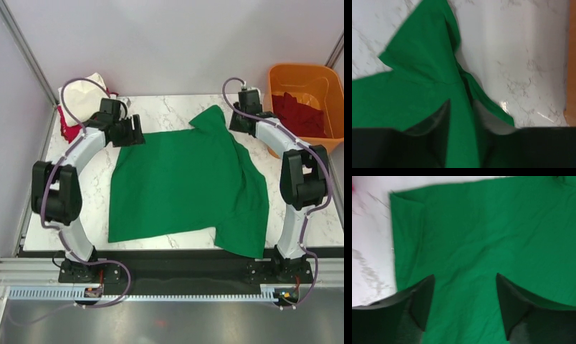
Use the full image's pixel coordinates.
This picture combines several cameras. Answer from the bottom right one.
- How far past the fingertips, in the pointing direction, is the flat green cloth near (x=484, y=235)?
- 12.1 centimeters from the fingertips.
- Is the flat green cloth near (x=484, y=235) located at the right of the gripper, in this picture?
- yes
